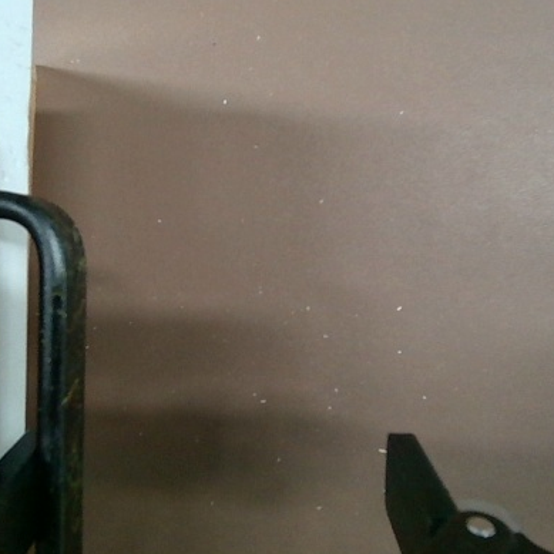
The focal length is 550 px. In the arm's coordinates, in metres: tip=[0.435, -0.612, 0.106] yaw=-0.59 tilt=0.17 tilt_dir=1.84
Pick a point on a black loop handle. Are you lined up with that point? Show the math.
Black loop handle: pixel (59, 379)
Spot straight below the gripper: (269, 383)
Gap right in the picture ≈ -0.030 m
Gap up in the picture ≈ 0.033 m
Picture right, in the arm's axes = (cos(yaw), sin(yaw)) = (cos(-0.59), sin(-0.59)) = (0.831, -0.556)
Picture up, in the arm's axes = (-sin(yaw), cos(yaw)) = (0.556, 0.831)
Move = gap right × picture right + gap up × picture up = -0.030 × (0.831, -0.556) + 0.033 × (0.556, 0.831) = (-0.007, 0.044) m
New position = tip + move = (0.435, -0.612) + (-0.007, 0.044) = (0.428, -0.568) m
Length of the move = √((-0.007)² + 0.044²) = 0.045 m
Lined up (within 0.02 m)? 0.045 ≥ 0.02, so no
